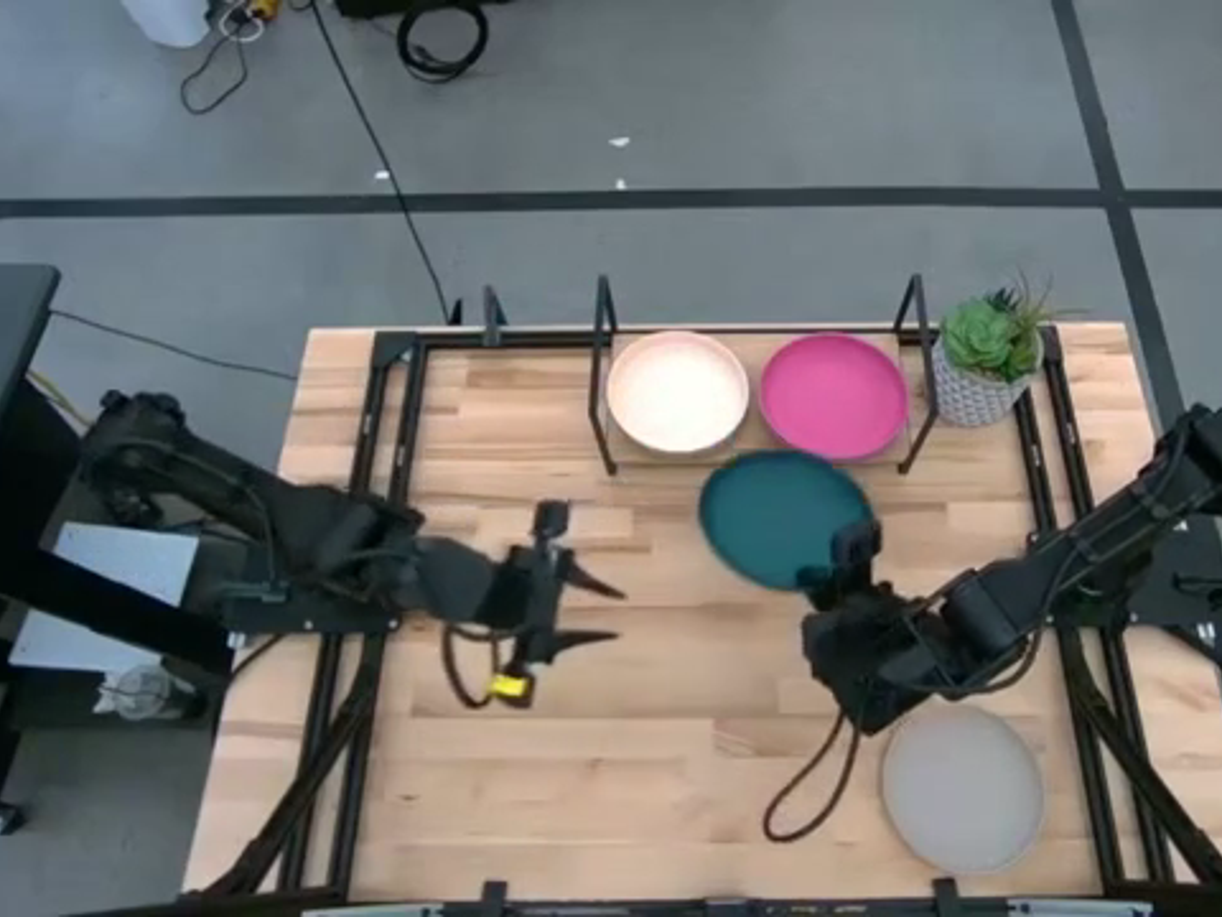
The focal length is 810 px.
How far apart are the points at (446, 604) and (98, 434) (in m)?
0.379
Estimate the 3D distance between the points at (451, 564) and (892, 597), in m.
0.401
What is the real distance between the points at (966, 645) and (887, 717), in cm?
8.8
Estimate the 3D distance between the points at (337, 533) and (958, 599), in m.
0.500
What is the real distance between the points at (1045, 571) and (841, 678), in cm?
18.8
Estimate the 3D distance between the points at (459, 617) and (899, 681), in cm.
36.6
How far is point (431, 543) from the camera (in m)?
0.600
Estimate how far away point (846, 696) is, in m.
0.686
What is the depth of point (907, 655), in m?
0.668
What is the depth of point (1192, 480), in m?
0.630
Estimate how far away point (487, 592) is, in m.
0.681
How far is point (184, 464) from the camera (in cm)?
65.4
